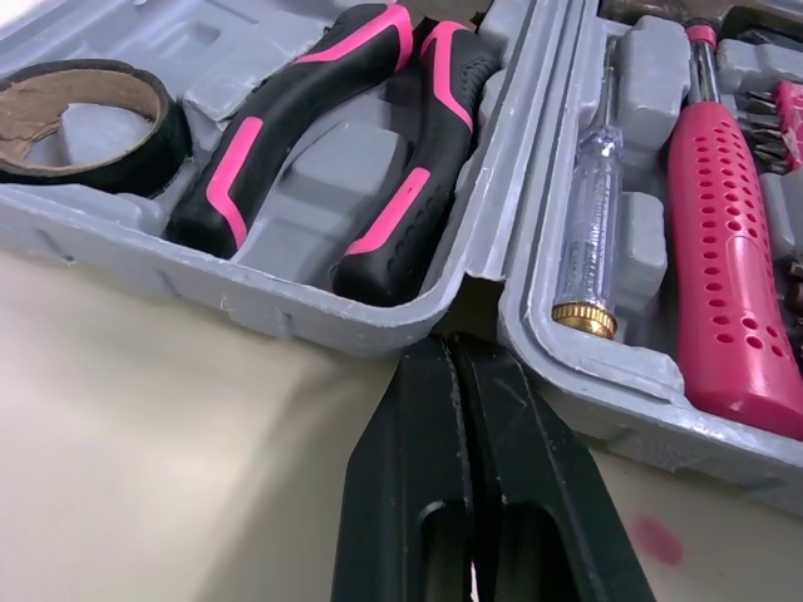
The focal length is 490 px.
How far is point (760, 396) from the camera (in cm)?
8.1
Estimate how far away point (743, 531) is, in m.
0.086
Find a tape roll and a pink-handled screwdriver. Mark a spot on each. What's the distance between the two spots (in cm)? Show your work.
Tape roll: at (34, 94), depth ≈ 10.5 cm
Pink-handled screwdriver: at (737, 364), depth ≈ 8.6 cm
Gap across the image ≈ 15.0 cm
Depth gap = 10.5 - 8.6 = 1.9 cm
Straight-line distance = √(gap across the image² + depth gap²) = √(15.0² + 1.9²) = 15.1 cm
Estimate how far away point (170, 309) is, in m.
0.097
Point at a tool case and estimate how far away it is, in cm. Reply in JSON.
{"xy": [615, 389], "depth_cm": 7.9}
